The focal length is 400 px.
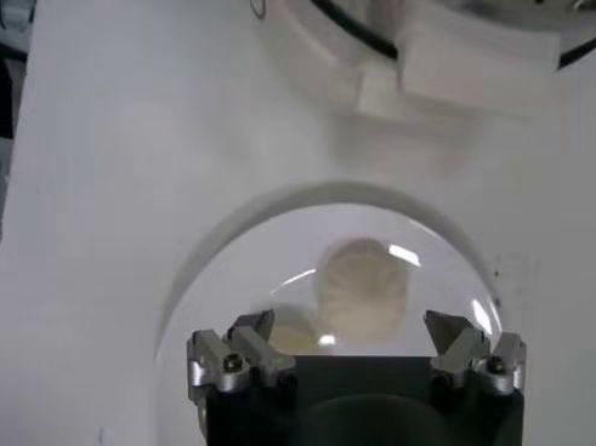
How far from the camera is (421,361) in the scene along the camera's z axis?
6.16 inches

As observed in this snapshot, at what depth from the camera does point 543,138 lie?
15.29 inches

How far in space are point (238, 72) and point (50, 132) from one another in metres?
0.166

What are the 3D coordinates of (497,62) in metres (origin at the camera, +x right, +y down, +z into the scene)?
(0.095, -0.077, 0.181)

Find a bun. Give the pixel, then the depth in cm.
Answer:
(363, 287), 35.7 cm

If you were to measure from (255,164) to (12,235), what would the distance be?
0.205 m

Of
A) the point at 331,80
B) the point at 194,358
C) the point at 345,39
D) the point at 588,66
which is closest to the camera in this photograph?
the point at 194,358

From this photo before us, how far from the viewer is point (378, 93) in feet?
0.765

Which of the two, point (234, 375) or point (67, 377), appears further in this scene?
point (67, 377)

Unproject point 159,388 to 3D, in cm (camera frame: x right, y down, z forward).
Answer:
(-11.1, 13.4, 32.9)

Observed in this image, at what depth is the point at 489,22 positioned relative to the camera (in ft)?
0.569

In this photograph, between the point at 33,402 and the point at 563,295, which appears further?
the point at 563,295

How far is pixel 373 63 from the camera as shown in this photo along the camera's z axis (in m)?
0.231

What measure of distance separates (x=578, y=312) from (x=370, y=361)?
344 millimetres

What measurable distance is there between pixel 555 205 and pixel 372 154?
20.1 cm

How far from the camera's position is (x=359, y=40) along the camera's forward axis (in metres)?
0.225

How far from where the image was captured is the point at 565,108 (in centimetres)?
39.3

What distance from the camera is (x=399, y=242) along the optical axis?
353mm
